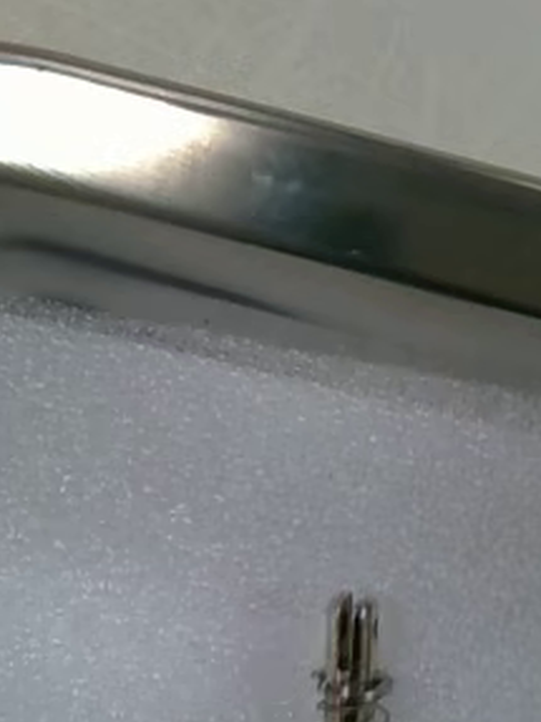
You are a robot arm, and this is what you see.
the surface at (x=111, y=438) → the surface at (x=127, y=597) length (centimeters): 1.9
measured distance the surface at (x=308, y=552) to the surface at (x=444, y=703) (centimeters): 2.6
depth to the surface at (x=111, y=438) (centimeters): 11.6
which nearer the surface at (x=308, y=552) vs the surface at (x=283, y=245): surface at (x=283, y=245)
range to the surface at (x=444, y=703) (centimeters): 11.8
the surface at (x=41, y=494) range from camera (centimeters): 11.6
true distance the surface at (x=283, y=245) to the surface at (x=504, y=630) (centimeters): 5.9
